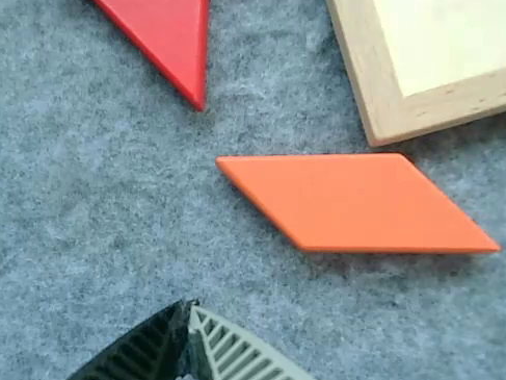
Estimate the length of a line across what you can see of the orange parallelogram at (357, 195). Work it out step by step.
Actual span ≈ 2.5 cm
Endpoints: (357, 252), (358, 154)
Apparent span = sqrt((358 - 357)^2 + (252 - 154)^2) = 98 px
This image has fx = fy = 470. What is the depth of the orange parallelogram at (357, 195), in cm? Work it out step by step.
Depth = focal length * actual span / apparent span = 470 * 2.5 / 98 = 12.0 cm
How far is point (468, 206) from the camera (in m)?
0.12
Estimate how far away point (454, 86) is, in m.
0.12
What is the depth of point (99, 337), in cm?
13.9
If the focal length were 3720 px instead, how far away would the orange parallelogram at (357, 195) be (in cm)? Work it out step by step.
Depth = focal length * actual span / apparent span = 3720 * 2.5 / 98 = 94.9 cm
